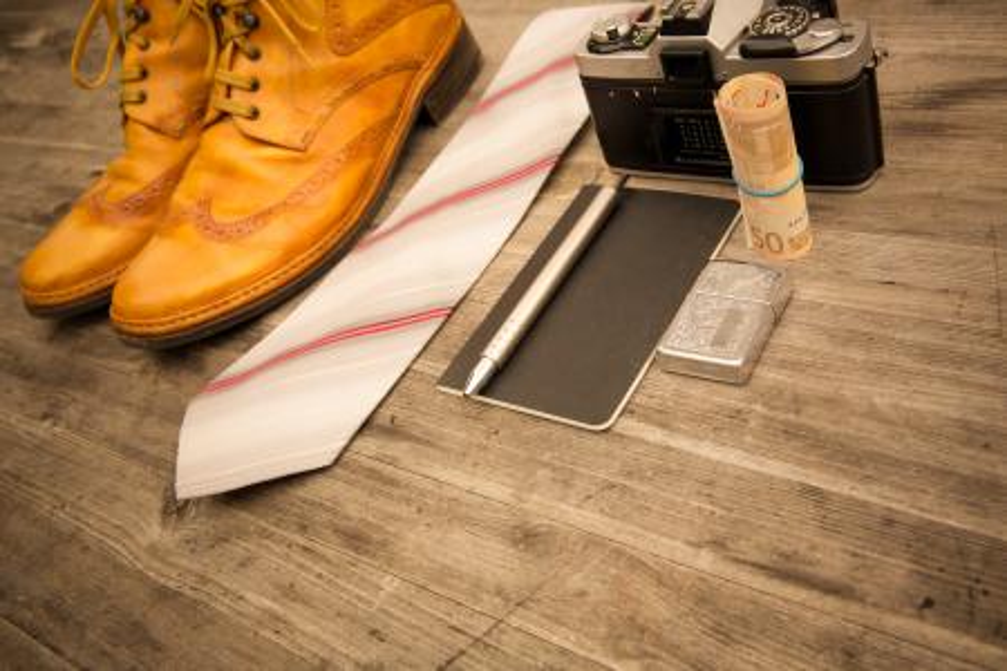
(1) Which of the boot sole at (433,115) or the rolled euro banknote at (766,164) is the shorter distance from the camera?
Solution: the rolled euro banknote
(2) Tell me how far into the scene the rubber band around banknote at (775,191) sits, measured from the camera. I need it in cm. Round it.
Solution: Looks like 49 cm.
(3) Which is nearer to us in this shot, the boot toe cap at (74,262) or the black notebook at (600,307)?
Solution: The black notebook is the nearer one.
